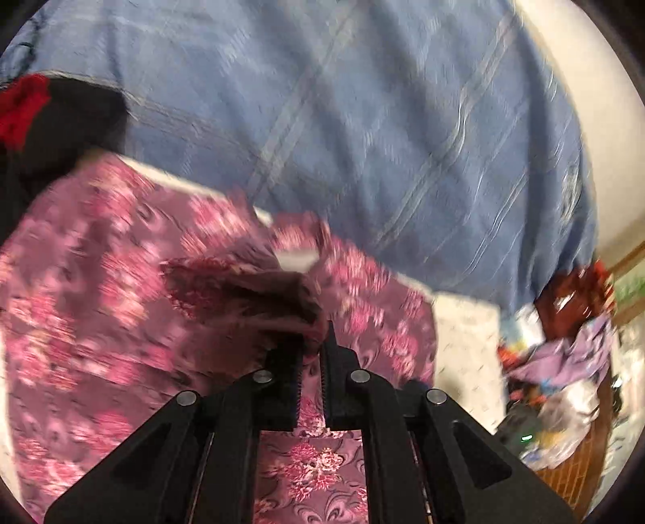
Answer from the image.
Which is closer to the camera if you compare the point at (272, 59) and the point at (285, 224)? Format: JSON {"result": "point at (272, 59)"}
Who is nearer to the camera, the point at (139, 287) or the point at (308, 231)? Format: JSON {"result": "point at (139, 287)"}
Give me the range from the camera to the point at (229, 404). Measure in cm. Format: JSON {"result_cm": 6}
Which of the two, the point at (388, 273) or the point at (313, 379), is further from the camera? Format: JSON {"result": "point at (388, 273)"}
